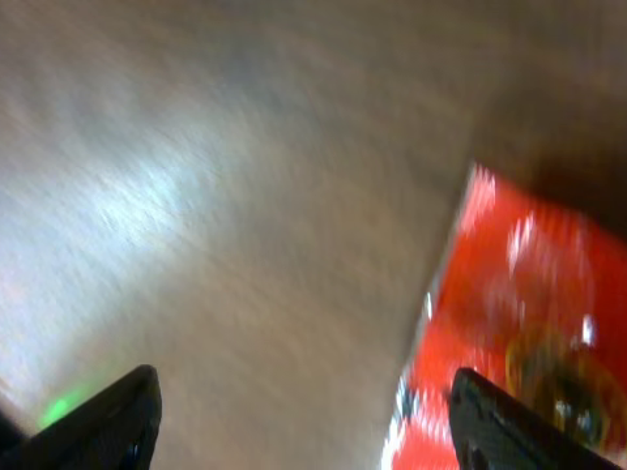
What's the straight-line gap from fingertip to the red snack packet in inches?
2.5 inches.
